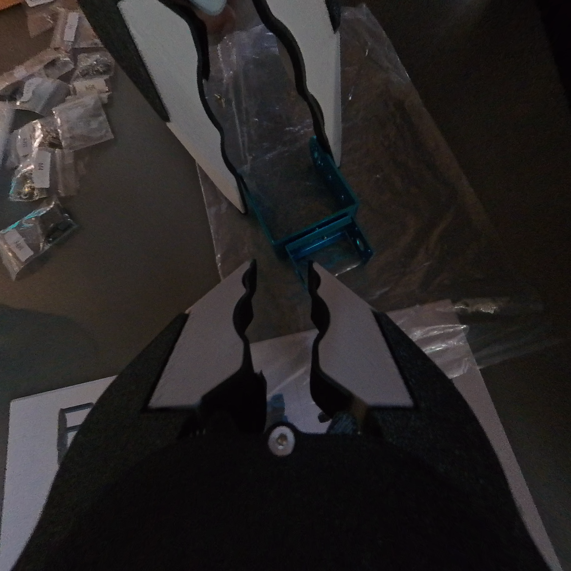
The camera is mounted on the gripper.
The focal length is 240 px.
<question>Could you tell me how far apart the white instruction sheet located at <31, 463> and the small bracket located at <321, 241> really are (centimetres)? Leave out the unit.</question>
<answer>22.5</answer>
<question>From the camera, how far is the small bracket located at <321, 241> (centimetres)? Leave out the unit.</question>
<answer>15.2</answer>
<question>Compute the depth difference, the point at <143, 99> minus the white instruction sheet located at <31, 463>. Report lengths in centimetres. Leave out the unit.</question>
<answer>6.4</answer>
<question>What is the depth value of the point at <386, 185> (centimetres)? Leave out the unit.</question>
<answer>16.6</answer>
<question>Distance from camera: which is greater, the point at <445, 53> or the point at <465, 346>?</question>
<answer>point at <445, 53></answer>
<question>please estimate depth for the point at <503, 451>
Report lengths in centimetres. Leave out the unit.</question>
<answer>12.3</answer>
